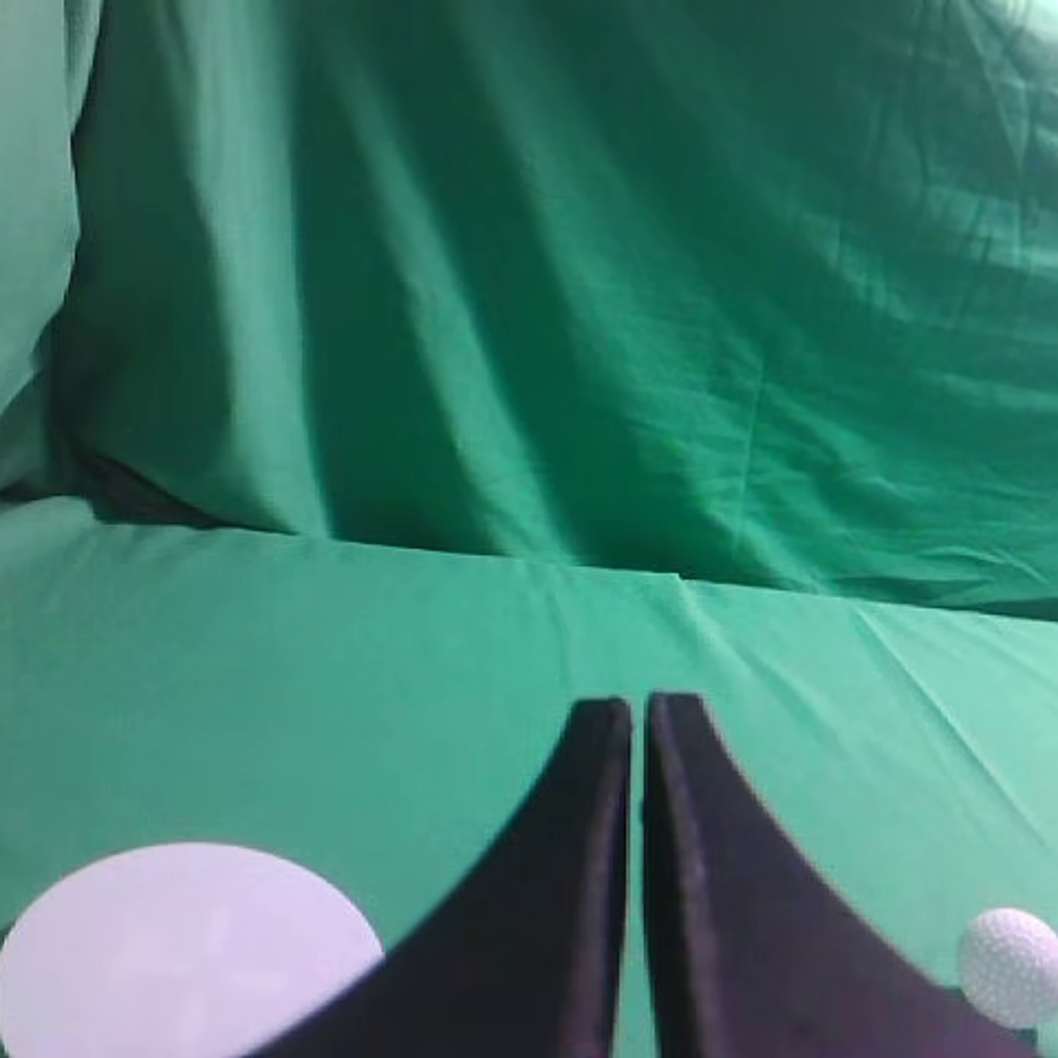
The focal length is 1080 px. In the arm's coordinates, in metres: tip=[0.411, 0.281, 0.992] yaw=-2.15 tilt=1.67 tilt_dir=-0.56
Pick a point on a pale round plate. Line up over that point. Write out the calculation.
Pale round plate: pixel (173, 948)
Spot straight below the gripper: below the image
Error right in the image ≈ -0.114 m
Error up in the image ≈ 0.194 m
Image right, in the arm's axes = (cos(yaw), sin(yaw)) = (cos(-2.15), sin(-2.15)) = (-0.547, -0.837)
Image up, in the arm's axes = (-sin(yaw), cos(yaw)) = (0.837, -0.547)
Move = error right × image right + error up × image up = -0.114 × (-0.547, -0.837) + 0.194 × (0.837, -0.547) = (0.225, -0.011) m
Goal = tip + move = (0.411, 0.281) + (0.225, -0.011) = (0.636, 0.270) m
Distance to move = √(0.225² + (-0.011)²) = 0.225 m
Lined up already (within 0.02 m)? 0.225 ≥ 0.02, so no
